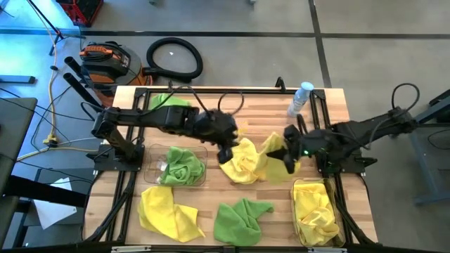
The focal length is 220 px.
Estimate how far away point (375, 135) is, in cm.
80.0
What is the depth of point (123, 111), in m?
0.622
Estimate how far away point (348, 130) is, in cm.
65.2
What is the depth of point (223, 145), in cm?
69.6
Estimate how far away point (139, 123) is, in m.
0.608
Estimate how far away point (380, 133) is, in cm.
78.6
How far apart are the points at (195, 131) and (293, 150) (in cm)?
32.0
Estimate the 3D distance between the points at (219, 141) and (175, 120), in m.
0.166
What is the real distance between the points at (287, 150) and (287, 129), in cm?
7.1
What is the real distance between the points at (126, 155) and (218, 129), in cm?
50.4
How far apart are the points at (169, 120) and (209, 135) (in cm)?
13.1
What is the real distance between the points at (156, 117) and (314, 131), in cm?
43.6
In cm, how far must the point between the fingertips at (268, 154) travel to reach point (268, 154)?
0.7
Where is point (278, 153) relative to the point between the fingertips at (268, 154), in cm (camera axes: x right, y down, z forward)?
2.7, -0.6, -3.2
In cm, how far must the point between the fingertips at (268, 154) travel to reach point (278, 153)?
4.4
